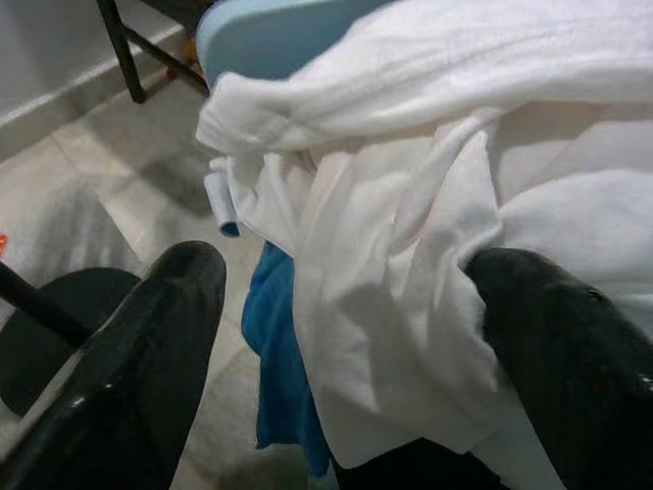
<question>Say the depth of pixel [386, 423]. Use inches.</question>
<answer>5.2in</answer>
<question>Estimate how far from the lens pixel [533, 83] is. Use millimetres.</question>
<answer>106mm</answer>
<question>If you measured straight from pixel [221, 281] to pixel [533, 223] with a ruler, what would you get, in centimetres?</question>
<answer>7.7cm</answer>
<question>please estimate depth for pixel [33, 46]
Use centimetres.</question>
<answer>91.8cm</answer>
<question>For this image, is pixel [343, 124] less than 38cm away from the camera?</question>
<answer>yes</answer>
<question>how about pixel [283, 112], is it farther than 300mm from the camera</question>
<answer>no</answer>
